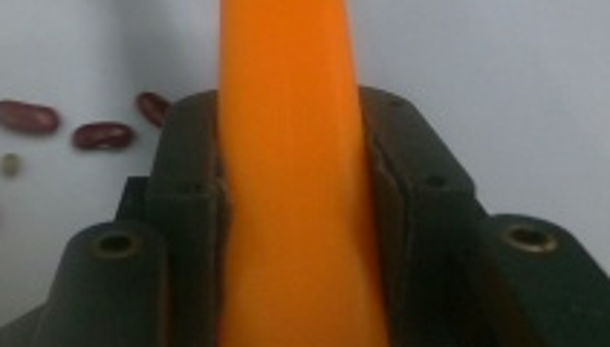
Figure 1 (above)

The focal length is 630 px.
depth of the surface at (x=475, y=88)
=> About 19.6 cm
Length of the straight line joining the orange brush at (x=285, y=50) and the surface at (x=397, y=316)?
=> About 3.8 cm
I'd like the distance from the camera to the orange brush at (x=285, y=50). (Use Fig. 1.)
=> About 8.8 cm
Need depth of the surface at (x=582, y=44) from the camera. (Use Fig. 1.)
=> About 22.0 cm
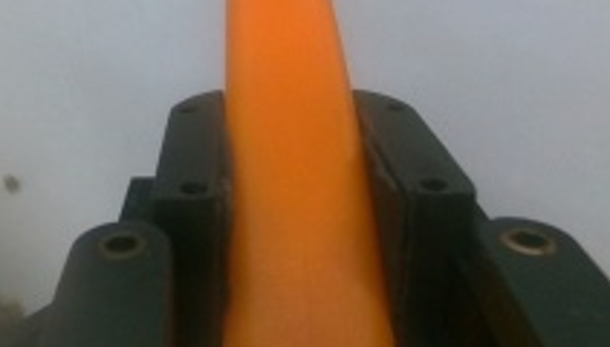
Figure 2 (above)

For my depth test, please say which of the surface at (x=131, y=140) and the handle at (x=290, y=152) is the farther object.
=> The surface at (x=131, y=140)
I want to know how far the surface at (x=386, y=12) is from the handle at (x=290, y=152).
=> About 18.9 cm
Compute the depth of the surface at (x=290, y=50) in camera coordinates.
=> About 9.0 cm
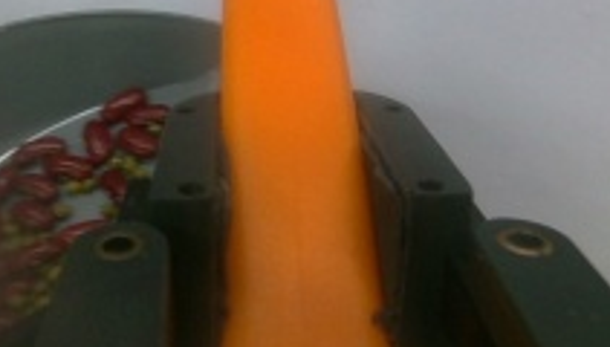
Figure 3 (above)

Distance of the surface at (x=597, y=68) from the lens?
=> About 19.9 cm
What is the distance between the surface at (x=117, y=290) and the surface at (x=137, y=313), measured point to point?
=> About 0.4 cm
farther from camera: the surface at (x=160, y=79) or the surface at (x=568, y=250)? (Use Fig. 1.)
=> The surface at (x=160, y=79)
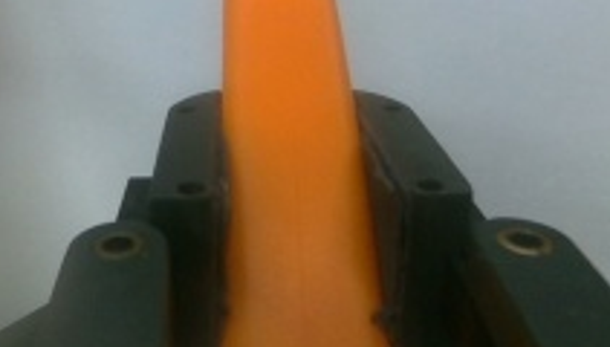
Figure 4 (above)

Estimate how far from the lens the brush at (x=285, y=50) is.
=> About 11.8 cm
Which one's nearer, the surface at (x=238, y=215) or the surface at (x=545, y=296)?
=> The surface at (x=545, y=296)
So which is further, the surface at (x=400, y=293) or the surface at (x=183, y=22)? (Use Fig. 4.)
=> The surface at (x=183, y=22)
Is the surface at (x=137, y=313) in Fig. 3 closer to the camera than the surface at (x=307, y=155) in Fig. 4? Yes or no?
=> Yes
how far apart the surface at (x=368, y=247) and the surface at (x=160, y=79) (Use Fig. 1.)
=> About 10.0 cm
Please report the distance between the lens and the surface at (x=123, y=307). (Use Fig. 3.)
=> About 6.1 cm
